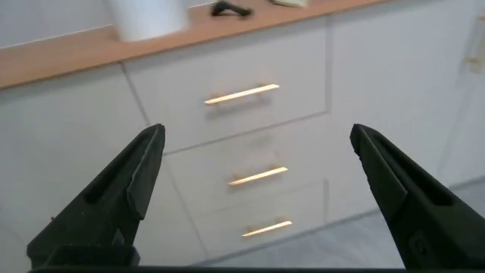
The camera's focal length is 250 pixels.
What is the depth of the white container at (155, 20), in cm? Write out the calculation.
Actual span ~ 13.7 cm
Edge pixels: (114, 20), (189, 20)
Span in the image = 189 - 114 = 75 px
Depth = focal length * actual span / span in the image = 250 * 13.7 / 75 = 45.7 cm
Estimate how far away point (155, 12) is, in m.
0.423
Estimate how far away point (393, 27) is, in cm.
52.2
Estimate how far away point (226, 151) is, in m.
0.602
